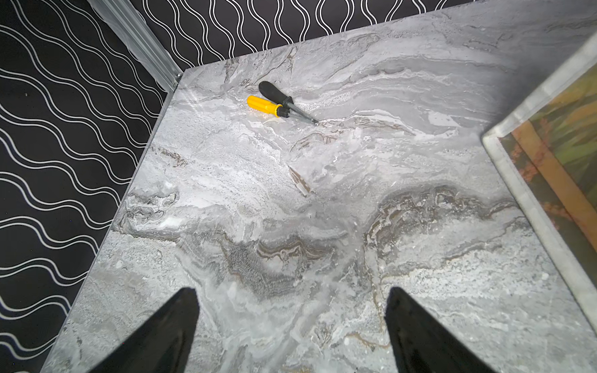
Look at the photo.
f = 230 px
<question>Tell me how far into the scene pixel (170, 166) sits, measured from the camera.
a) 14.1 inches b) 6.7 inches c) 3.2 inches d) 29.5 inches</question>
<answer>a</answer>
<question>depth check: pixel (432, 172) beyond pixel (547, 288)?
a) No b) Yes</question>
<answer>b</answer>
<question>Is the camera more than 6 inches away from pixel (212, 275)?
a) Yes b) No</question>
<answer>a</answer>
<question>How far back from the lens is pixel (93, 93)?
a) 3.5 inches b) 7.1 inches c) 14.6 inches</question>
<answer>c</answer>
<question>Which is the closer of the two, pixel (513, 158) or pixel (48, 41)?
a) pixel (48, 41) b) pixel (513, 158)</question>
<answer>b</answer>
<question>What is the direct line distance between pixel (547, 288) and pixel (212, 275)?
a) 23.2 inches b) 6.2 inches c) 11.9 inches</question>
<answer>c</answer>
